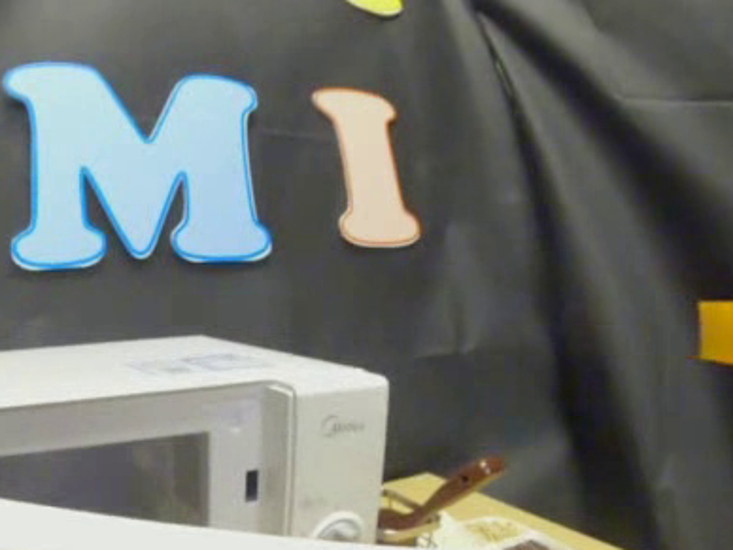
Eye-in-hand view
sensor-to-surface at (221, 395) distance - 0.368 m
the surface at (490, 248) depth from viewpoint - 1.181 m
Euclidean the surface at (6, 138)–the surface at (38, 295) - 0.237 m
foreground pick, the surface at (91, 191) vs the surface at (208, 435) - The surface at (208, 435)
